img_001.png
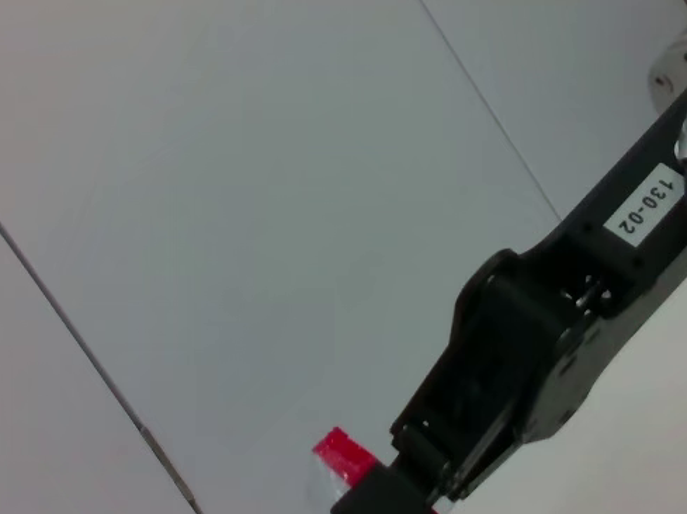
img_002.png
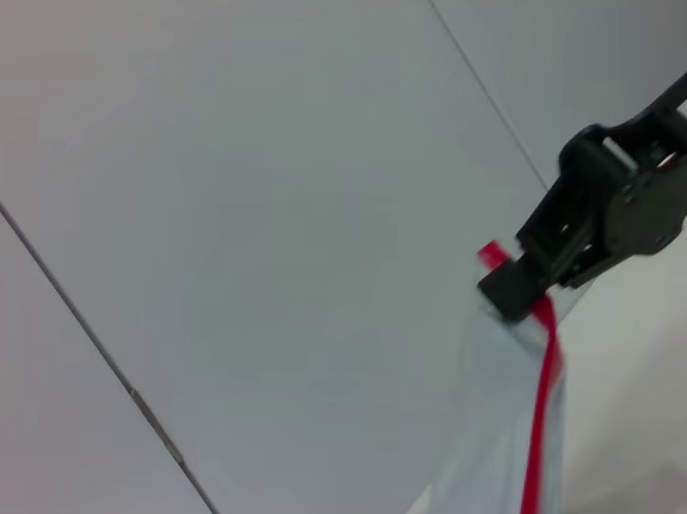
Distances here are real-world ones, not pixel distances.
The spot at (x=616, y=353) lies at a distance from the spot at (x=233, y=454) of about thirty-five centimetres.
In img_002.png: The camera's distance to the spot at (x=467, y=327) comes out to sixty-one centimetres.
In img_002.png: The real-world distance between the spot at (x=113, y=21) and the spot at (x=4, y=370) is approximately twenty centimetres.
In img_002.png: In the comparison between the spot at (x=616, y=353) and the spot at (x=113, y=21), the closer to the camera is the spot at (x=113, y=21).
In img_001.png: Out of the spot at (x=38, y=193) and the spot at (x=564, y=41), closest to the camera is the spot at (x=38, y=193).
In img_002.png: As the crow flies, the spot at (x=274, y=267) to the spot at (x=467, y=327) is seventeen centimetres.
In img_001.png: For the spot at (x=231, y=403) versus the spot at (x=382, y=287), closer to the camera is the spot at (x=231, y=403).
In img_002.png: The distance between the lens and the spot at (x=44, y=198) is forty-two centimetres.
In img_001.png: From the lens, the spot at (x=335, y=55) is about fifty-eight centimetres away.
